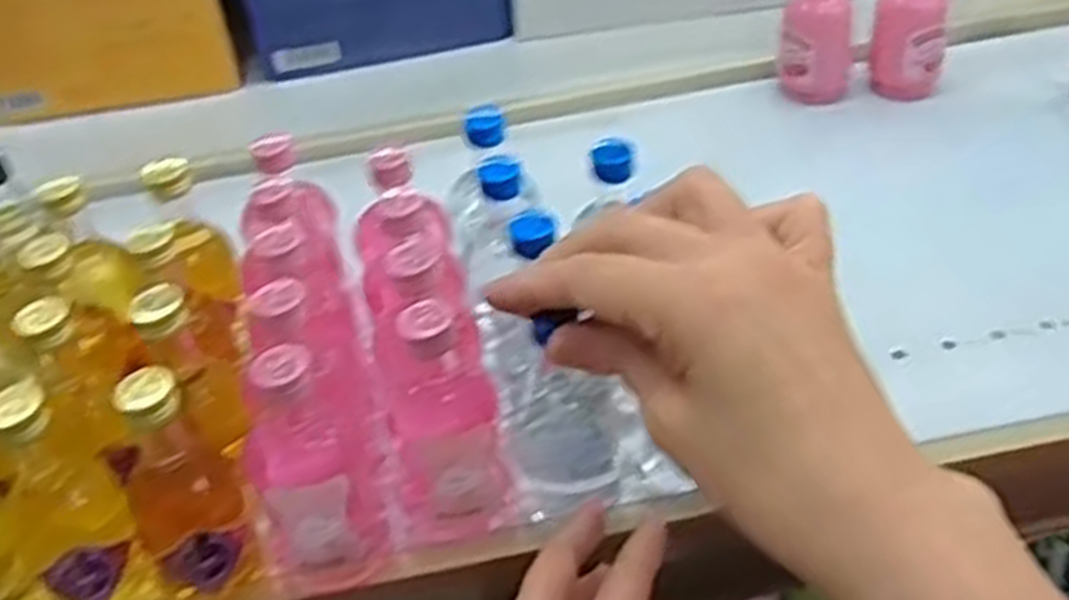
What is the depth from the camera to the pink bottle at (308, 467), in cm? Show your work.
Edges: (269, 349), (348, 585)
Physical size parallel to the image plane ≈ 8.8 cm
Apparent size = √((348 - 269)² + (585 - 349)²) = 249 px
Focal length ≈ 1120 px
Depth = focal length · physical size / apparent size = 1120 · 8.8 / 249 = 39.6 cm
